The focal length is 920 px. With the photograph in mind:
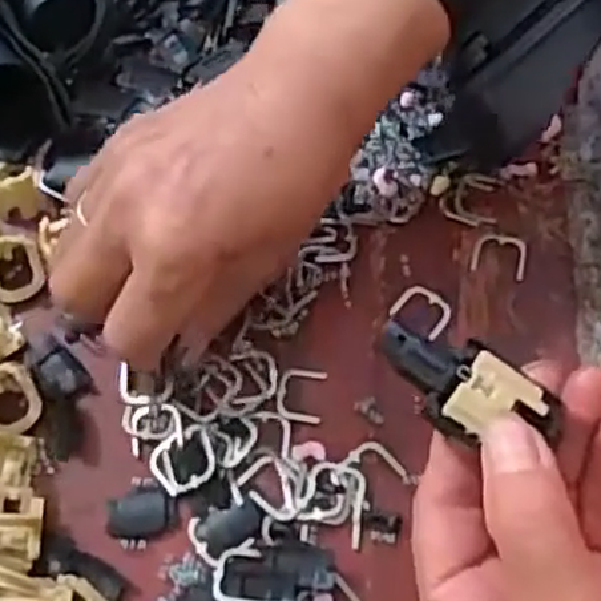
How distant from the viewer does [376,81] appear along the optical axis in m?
0.281

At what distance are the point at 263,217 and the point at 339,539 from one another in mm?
106

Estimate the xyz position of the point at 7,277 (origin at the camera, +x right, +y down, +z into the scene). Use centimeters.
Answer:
(-11.1, -0.9, 34.2)

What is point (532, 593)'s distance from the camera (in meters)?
0.221

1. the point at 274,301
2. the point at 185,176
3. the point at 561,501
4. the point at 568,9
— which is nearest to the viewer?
the point at 561,501

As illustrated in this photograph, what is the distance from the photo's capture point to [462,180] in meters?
0.351

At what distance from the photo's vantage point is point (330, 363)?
1.077ft

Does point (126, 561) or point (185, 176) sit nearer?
point (185, 176)

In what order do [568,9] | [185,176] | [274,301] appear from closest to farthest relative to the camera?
[185,176] < [568,9] < [274,301]

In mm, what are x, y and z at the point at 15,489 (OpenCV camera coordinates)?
(-96, 63, 311)

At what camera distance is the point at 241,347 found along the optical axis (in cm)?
33.0

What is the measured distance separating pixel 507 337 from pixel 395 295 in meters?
0.041

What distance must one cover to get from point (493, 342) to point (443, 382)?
7.9cm

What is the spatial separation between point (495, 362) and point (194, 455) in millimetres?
113

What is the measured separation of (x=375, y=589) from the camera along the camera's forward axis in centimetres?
30.1

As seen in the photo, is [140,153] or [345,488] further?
[345,488]

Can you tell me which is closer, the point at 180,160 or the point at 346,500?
the point at 180,160

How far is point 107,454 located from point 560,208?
18.7 cm

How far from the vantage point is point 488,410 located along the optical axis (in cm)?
24.4

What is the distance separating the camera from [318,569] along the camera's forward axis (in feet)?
0.972

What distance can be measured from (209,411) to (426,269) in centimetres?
9.4

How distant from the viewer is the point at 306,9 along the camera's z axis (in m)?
0.285

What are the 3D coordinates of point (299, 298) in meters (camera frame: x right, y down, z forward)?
(-0.001, -0.001, 0.336)
